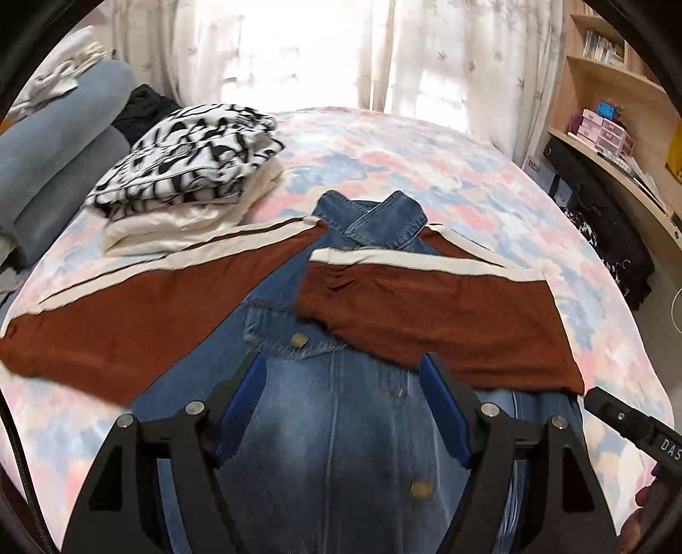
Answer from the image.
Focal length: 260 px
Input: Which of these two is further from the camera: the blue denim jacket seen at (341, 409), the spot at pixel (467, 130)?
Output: The spot at pixel (467, 130).
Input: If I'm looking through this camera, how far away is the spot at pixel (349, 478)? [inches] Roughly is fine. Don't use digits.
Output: Seven inches.
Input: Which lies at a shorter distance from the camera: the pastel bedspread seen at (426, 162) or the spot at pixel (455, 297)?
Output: The spot at pixel (455, 297).
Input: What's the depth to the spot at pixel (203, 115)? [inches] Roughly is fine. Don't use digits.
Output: Fourteen inches.
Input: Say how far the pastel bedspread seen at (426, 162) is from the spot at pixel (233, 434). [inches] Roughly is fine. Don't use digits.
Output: Thirty inches.
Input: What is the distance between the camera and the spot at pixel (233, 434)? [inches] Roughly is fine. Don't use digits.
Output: Three inches.
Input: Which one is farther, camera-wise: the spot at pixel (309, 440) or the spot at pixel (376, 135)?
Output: The spot at pixel (376, 135).
